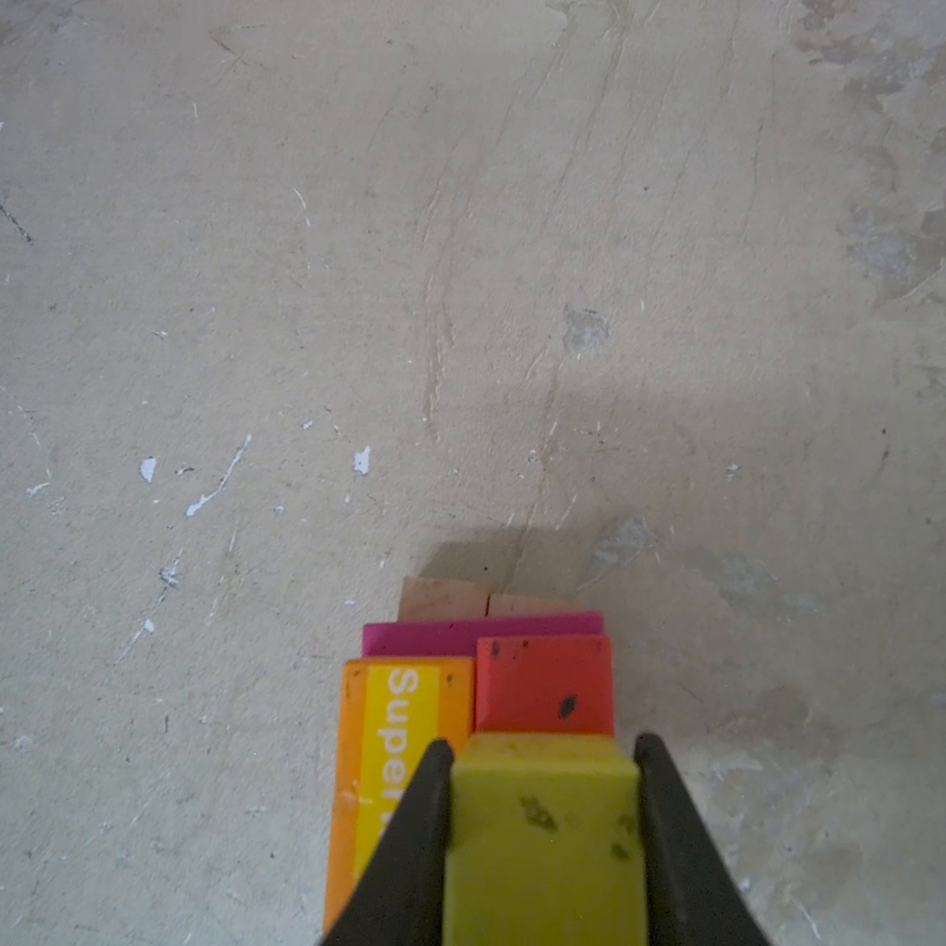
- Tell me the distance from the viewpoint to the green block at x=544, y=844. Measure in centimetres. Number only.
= 7.9
